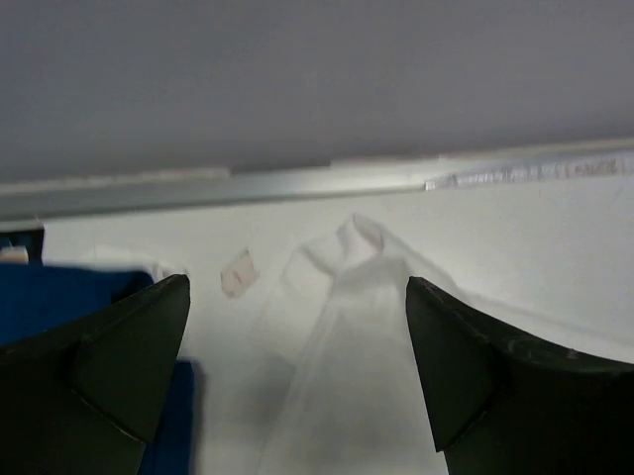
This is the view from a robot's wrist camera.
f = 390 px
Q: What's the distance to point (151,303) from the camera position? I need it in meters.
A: about 0.116 meters
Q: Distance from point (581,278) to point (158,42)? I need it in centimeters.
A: about 26.4 centimeters
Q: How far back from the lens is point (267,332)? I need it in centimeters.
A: about 25.2 centimeters
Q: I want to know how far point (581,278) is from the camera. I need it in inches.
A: about 9.1 inches
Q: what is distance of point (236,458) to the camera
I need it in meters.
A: about 0.236 meters
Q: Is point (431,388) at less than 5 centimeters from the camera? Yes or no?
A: no
